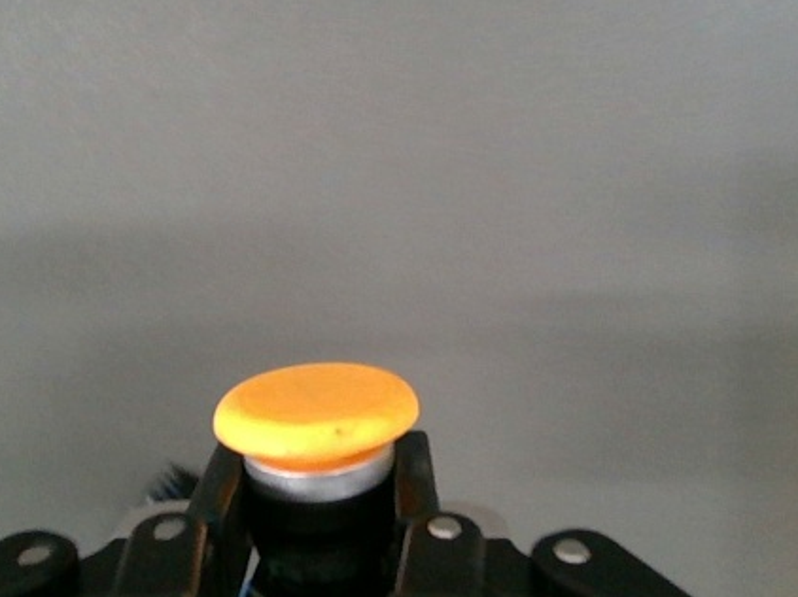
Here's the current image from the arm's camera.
- How wide is the yellow button from the gripper's point of view? Roughly is fine.
- 4 centimeters
- Distance of the yellow button from the lens? Roughly is fine.
- 13 centimeters
